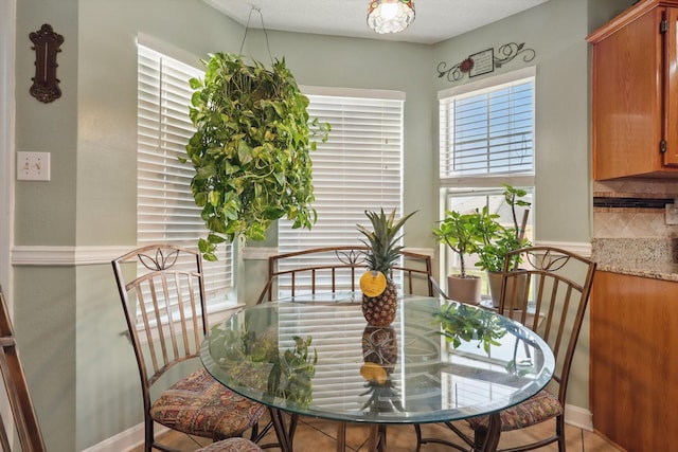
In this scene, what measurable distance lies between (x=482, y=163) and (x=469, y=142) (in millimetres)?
184

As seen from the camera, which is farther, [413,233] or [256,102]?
[413,233]

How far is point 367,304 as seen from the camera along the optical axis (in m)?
1.51

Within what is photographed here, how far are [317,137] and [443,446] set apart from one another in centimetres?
205

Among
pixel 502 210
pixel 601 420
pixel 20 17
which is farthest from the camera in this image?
pixel 502 210

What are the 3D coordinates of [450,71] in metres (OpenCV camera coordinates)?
(0.83, -1.16, 2.88)

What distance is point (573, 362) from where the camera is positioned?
7.56 feet

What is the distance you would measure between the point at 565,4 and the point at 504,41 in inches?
15.1

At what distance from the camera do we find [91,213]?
6.22 ft

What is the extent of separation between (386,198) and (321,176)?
519 mm

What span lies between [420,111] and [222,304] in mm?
2022

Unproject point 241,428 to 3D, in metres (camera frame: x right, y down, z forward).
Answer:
(-0.35, 0.72, 1.38)

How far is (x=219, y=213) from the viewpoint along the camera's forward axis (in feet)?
6.63

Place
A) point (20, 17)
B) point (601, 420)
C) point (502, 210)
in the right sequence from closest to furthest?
point (20, 17) → point (601, 420) → point (502, 210)

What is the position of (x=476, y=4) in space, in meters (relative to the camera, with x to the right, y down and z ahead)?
(0.87, -1.41, 2.45)

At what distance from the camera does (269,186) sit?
2.09m

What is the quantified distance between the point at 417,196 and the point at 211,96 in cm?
162

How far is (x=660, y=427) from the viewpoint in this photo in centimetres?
182

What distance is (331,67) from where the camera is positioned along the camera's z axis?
9.25ft

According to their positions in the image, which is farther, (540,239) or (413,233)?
(413,233)

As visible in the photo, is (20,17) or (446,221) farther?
(446,221)

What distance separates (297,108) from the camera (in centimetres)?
219

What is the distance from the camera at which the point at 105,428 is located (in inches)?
76.3
